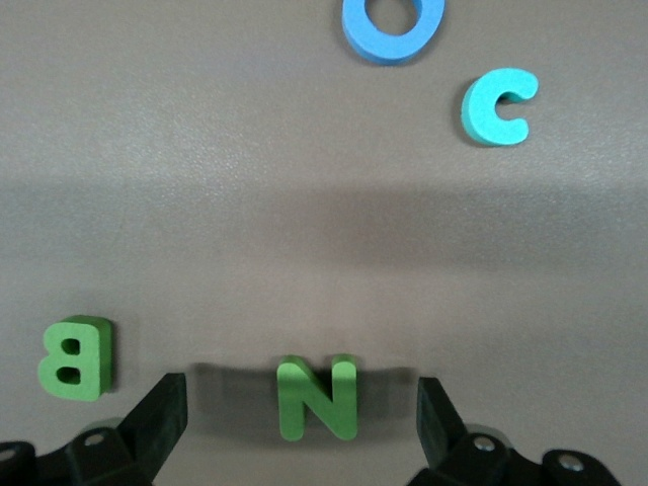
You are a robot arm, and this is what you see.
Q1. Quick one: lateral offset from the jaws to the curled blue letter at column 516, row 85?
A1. Approximately 7.3 cm to the right.

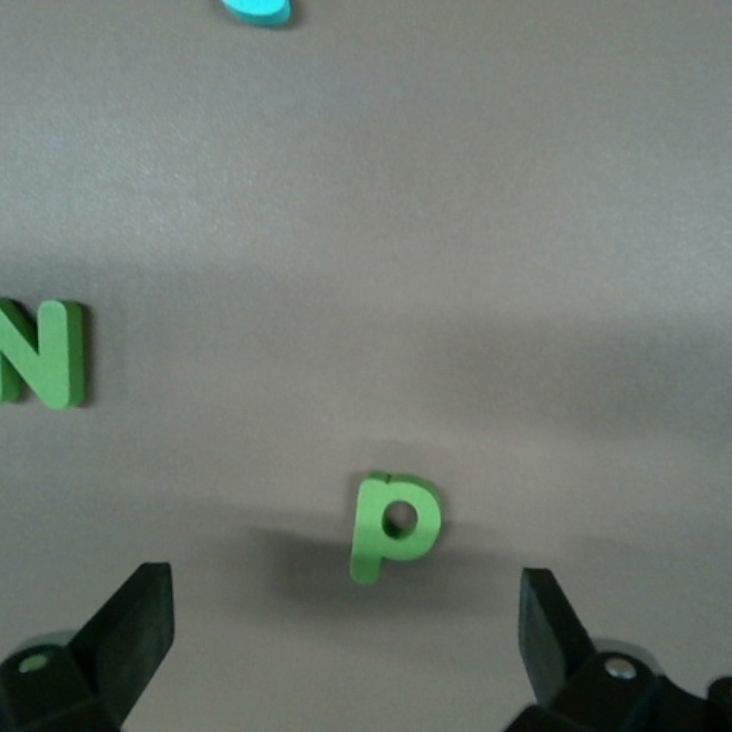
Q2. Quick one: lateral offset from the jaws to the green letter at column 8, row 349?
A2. Approximately 9.7 cm to the left.

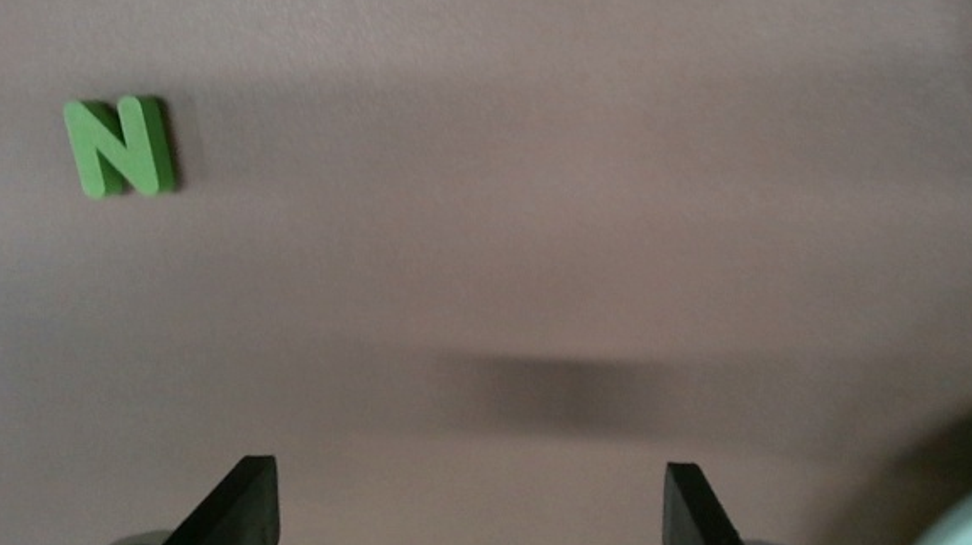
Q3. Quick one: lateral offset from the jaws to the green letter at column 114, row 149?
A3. Approximately 11.9 cm to the left.

